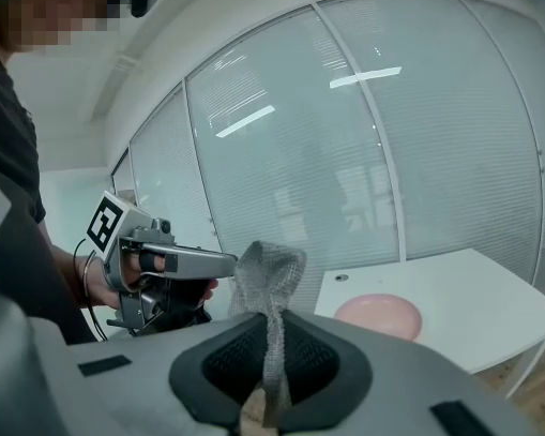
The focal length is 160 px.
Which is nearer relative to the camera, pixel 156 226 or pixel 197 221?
pixel 156 226

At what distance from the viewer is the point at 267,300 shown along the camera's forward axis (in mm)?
98

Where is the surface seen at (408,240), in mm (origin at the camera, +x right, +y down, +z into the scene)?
(639, 99, 620)

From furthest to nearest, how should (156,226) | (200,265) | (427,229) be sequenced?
(427,229)
(156,226)
(200,265)

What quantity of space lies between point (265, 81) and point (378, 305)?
1.164 metres

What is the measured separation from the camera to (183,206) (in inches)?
44.83

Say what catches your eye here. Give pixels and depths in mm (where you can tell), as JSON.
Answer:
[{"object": "grey mesh cloth", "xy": [270, 268]}, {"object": "plate", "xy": [377, 316], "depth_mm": 384}]

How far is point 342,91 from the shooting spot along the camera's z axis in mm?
635

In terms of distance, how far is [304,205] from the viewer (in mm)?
804

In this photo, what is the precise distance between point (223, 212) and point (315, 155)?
2.095ft

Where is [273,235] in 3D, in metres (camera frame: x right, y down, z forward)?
(0.006, 0.096, 0.898)

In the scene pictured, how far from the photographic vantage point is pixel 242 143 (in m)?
0.878

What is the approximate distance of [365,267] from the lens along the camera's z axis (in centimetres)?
69.2

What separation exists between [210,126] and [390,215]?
1.149m

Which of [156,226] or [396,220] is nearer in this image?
[156,226]

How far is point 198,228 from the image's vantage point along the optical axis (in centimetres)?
110.0

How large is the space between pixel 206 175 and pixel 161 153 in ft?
1.965

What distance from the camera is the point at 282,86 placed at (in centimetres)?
73.8
